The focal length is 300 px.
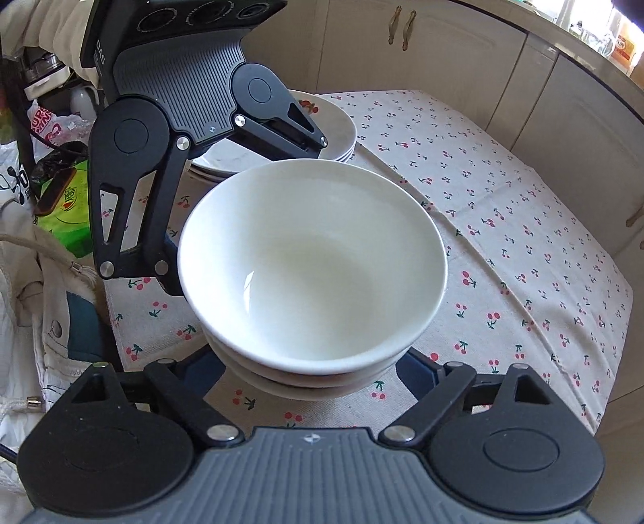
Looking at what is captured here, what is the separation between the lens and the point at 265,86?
15.9cm

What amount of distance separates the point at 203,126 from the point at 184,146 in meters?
0.016

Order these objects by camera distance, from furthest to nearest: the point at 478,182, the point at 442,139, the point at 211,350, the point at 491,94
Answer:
the point at 491,94
the point at 442,139
the point at 478,182
the point at 211,350

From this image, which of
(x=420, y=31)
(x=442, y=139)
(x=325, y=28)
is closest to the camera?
(x=442, y=139)

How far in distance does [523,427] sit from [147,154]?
6.59 inches

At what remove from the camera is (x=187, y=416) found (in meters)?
0.060

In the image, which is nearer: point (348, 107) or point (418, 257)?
point (418, 257)

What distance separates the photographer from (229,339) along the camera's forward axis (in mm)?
86

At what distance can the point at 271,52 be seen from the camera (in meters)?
1.211

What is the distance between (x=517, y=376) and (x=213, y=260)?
4.93 inches

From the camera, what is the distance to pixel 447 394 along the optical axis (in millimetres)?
73

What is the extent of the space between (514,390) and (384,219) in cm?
10.0

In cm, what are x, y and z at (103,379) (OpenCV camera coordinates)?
(-6.4, 3.2, 7.3)

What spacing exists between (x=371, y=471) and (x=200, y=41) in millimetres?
190

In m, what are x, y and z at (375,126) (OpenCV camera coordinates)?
(0.087, -0.205, 0.367)

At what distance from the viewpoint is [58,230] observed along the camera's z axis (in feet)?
1.536

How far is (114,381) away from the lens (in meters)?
0.072

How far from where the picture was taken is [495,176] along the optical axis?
341mm

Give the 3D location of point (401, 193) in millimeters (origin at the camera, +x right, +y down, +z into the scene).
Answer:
(42, -39, 134)

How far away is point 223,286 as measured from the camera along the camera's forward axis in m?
0.130

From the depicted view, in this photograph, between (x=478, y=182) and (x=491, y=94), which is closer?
(x=478, y=182)

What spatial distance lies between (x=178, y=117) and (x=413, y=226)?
127mm
